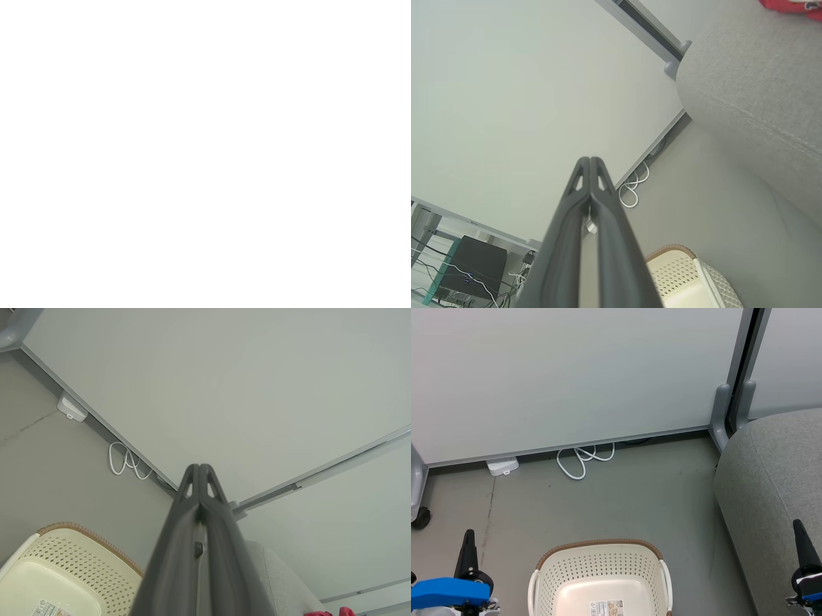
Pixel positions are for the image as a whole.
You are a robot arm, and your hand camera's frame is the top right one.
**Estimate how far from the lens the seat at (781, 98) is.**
About 8.5 in

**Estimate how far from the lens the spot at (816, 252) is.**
About 15.9 in

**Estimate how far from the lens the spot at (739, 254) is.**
About 19.8 in

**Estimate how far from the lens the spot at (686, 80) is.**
About 15.5 in

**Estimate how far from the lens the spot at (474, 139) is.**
About 27.0 in

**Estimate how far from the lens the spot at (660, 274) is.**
About 20.6 in

